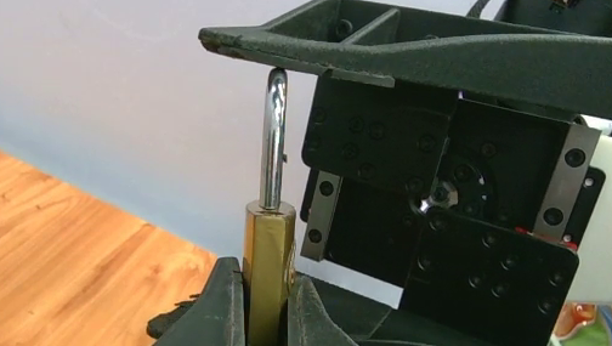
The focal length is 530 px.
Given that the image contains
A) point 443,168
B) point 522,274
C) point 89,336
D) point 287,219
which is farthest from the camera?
point 89,336

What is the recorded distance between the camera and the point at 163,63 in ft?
2.558

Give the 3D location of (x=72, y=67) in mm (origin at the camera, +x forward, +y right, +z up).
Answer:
(797, -359, 161)

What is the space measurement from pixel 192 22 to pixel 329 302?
25.88 inches

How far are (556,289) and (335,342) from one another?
0.109 meters

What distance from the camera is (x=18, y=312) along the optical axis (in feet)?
1.681

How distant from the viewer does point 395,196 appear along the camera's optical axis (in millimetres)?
199

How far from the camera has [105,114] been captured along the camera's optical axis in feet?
2.671

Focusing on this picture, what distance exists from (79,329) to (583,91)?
52.9 centimetres

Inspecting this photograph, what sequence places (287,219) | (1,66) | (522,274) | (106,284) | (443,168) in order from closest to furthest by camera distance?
(287,219) < (522,274) < (443,168) < (106,284) < (1,66)

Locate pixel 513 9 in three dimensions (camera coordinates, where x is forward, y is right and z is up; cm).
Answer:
(23.8, 8.9, 7.0)

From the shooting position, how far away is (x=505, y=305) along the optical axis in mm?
176

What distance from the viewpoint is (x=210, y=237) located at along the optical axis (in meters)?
0.857

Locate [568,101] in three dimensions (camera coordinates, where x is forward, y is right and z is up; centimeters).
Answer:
(15.1, 7.2, 1.9)

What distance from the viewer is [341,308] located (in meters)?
0.173

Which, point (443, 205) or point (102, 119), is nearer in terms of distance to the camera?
point (443, 205)

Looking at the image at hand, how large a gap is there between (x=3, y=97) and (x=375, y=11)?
0.826 m

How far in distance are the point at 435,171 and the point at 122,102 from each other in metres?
0.712

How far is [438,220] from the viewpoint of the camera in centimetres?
18.4

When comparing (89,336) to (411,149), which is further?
(89,336)

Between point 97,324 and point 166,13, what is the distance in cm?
44.4

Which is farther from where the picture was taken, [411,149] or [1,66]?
[1,66]

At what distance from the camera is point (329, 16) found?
0.590 feet
